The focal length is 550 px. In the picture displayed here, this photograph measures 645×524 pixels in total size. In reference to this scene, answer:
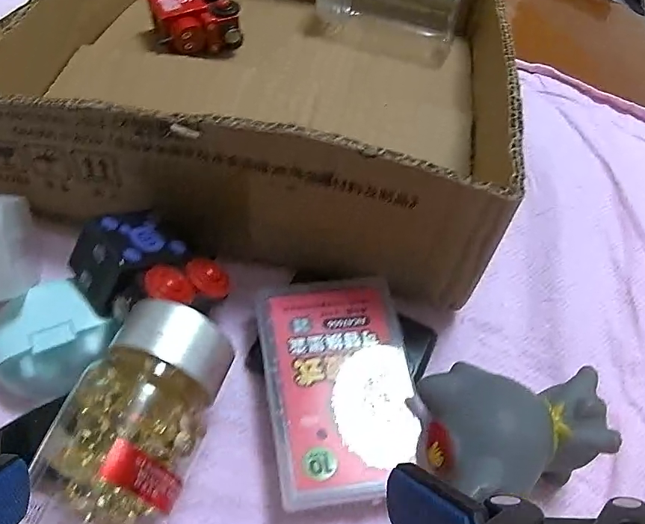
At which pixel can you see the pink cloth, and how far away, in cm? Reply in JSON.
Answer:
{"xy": [640, 270], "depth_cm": 28.3}

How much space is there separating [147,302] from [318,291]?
0.071 m

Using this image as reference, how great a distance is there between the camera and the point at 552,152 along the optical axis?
0.331 metres

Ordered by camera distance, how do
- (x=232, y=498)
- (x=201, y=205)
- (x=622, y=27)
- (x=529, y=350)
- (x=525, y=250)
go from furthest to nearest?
(x=622, y=27) → (x=525, y=250) → (x=529, y=350) → (x=201, y=205) → (x=232, y=498)

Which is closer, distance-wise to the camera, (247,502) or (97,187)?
(247,502)

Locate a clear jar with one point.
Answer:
(386, 4)

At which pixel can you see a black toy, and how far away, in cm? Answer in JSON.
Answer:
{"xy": [125, 259], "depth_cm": 19.1}

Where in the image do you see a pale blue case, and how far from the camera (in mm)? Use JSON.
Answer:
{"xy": [42, 344], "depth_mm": 190}

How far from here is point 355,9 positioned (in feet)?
1.110

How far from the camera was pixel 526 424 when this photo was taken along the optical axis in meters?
0.182

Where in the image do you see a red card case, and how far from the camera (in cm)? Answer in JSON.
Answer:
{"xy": [326, 376], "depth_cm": 20.2}

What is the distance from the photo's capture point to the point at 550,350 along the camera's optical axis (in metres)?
0.245

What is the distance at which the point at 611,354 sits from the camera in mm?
249

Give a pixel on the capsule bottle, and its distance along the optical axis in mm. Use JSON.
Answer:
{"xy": [128, 421], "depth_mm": 152}

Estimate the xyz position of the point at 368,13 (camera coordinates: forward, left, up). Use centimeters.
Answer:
(34.0, -3.6, 16.3)

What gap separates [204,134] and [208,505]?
13.4 centimetres

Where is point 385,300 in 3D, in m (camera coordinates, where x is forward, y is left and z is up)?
(0.224, -0.025, -0.015)

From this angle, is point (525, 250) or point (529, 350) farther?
point (525, 250)

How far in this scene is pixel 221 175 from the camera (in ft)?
0.675

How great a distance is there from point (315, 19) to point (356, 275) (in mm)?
221

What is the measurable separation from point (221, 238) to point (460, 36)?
262 mm

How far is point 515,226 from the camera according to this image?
28.8 centimetres

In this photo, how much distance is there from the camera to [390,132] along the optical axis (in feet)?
0.963
